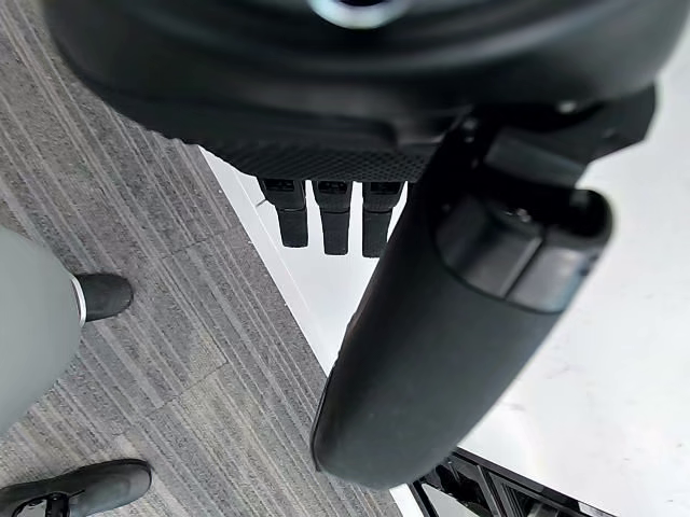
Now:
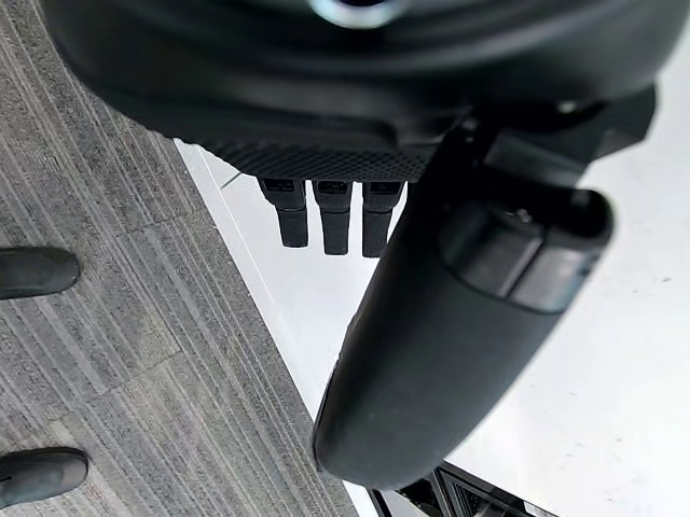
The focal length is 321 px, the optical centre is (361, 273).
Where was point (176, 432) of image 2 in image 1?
[227, 439]
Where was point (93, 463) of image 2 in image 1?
[155, 472]
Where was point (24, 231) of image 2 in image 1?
[79, 259]
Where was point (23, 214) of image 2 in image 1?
[77, 244]
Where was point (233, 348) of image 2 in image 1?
[274, 356]
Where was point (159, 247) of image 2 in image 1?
[201, 265]
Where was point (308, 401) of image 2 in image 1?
hidden
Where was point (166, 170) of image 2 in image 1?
[202, 191]
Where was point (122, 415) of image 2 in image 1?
[178, 426]
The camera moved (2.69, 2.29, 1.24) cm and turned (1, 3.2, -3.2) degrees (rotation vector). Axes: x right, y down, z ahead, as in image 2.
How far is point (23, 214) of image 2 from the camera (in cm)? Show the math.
In image 1: (77, 244)
Lens distortion: too large to triangulate
Estimated depth ≈ 44.3 cm
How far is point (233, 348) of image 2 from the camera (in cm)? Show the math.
In image 1: (274, 356)
Lens distortion: small
Corrected for the turn = (274, 356) rotated by (-1, -3.2, 3.2) degrees = (249, 358)
Shift in x = 249 - 233 = 16 px
Pixels from centre = 249 - 361 = -112 px
Depth = (focal length · move right - pixels from centre · move ahead) / shift = (321 · 2.69 - (-112) · 1.24) / 16 = (863.49 - (-138.88)) / 16 = 1002.37 / 16 = 62.6 cm
